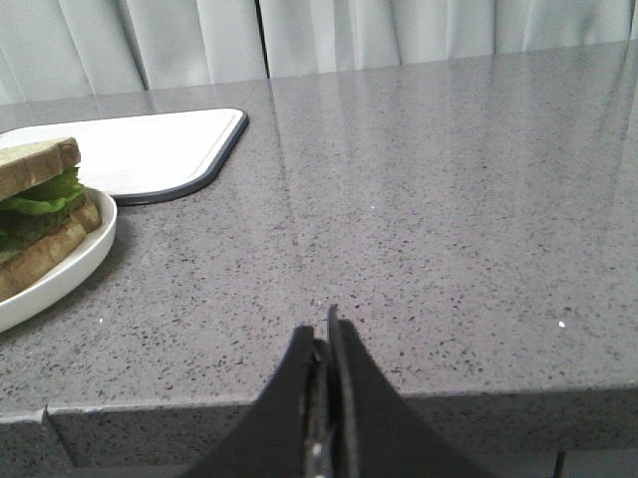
- the bread seen at column 35, row 162 depth from viewpoint (inches): 11.7
- direct distance the plate seen at column 61, row 274–the bread seen at column 35, row 162 (inches): 3.0
- the plate seen at column 61, row 274 distance from viewpoint (inches): 10.5
- more remote of the lettuce seen at column 39, row 195 and pixel column 196, row 131: pixel column 196, row 131
- pixel column 348, row 307 distance from viewpoint (inches): 9.7
